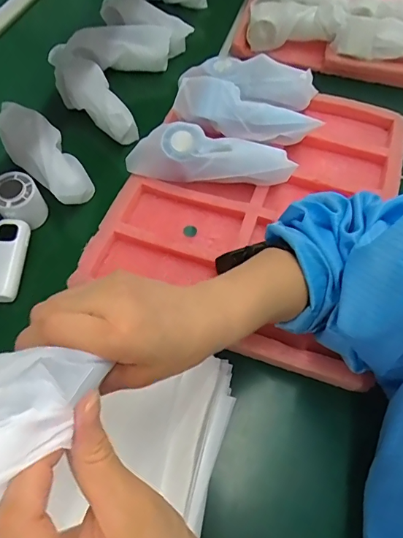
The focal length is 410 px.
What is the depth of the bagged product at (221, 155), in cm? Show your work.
Opposite edges: (128, 154), (296, 165)
Physical size ≈ 21.8 cm
Apparent size = √((296 − 128)² + (165 − 154)²) = 168 px
Distance from the camera = focal length × physical size / apparent size = 410 × 21.8 / 168 = 53.2 cm
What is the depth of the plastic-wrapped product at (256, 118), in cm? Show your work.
Opposite edges: (178, 89), (300, 141)
Physical size ≈ 18.2 cm
Apparent size = √((300 − 178)² + (141 − 89)²) = 133 px
Distance from the camera = focal length × physical size / apparent size = 410 × 18.2 / 133 = 56.1 cm
